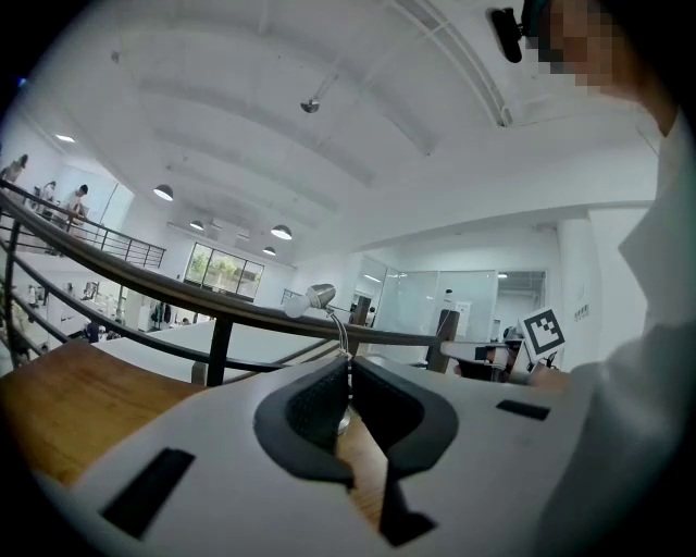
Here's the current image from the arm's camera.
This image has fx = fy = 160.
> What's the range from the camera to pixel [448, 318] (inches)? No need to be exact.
53 inches
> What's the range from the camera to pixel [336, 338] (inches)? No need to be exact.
27 inches
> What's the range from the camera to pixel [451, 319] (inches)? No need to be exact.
52 inches
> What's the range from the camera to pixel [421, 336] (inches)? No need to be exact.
42 inches
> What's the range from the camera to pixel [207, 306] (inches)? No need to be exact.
17 inches
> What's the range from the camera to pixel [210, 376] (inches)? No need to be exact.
17 inches
